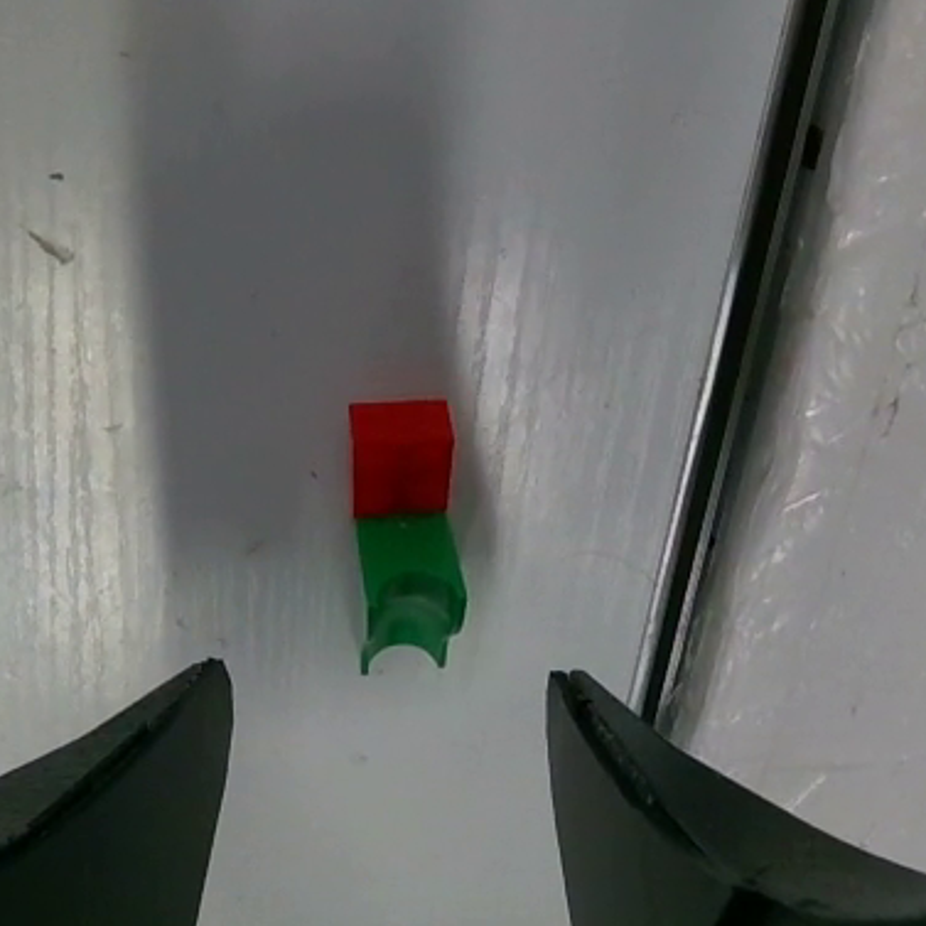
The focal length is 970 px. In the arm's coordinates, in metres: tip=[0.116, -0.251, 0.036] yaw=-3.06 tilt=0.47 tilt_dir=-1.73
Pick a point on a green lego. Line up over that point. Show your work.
Green lego: pixel (413, 585)
Spot straight below the gripper: (380, 643)
Offset right in the image ~ 0.006 m
Offset up in the image ~ 0.013 m
Image right, in the arm's axes = (cos(yaw), sin(yaw)) = (cos(-3.06), sin(-3.06)) = (-0.997, -0.082)
Image up, in the arm's axes = (-sin(yaw), cos(yaw)) = (0.082, -0.997)
Move = offset right * image right + offset up * image up = 0.006 * (-0.997, -0.082) + 0.013 * (0.082, -0.997) = (-0.005, -0.013) m
Target = tip + move = (0.116, -0.251) + (-0.005, -0.013) = (0.111, -0.264) m
Distance to move = sqrt((-0.005)**2 + (-0.013)**2) = 0.014 m
Lined up to begin with (within 0.02 m)? 0.014 < 0.02, so yes
